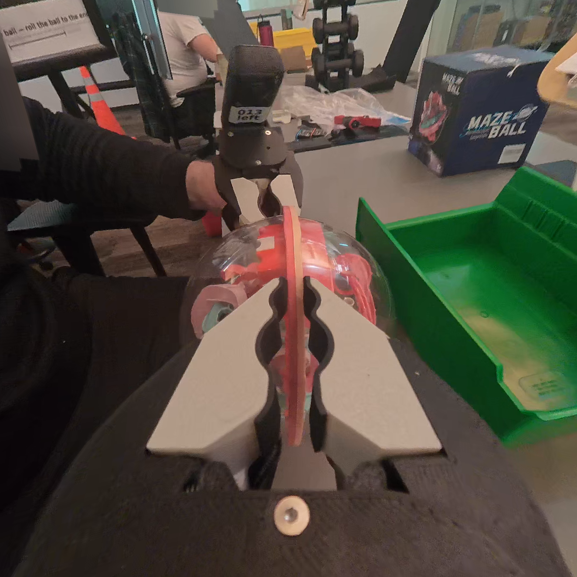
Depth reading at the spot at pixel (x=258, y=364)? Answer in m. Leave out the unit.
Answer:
0.083
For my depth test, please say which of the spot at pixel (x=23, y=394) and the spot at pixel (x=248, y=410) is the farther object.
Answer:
spot at pixel (x=23, y=394)
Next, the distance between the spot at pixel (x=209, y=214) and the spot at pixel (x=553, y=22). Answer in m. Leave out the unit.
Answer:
5.641
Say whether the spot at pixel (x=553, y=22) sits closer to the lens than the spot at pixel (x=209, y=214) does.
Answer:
nope
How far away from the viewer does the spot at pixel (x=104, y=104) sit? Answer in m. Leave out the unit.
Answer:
3.061
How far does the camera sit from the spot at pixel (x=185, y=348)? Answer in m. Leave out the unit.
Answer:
0.090
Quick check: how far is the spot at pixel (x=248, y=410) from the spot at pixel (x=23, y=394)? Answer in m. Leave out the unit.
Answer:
0.297
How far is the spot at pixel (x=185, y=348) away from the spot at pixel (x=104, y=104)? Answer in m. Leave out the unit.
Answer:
3.863
